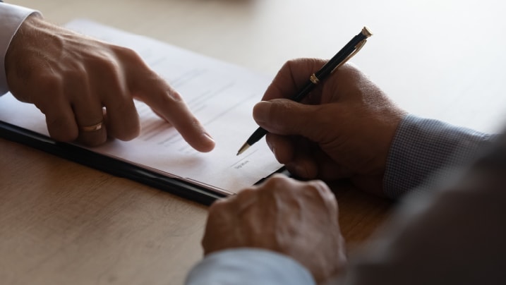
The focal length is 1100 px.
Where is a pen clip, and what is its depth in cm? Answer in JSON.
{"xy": [351, 54], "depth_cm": 80.0}
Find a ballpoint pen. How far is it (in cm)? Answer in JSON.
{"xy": [319, 77], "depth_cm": 80.9}
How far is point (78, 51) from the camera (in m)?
0.846
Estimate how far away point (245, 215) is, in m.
0.679
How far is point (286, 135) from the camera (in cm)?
80.8
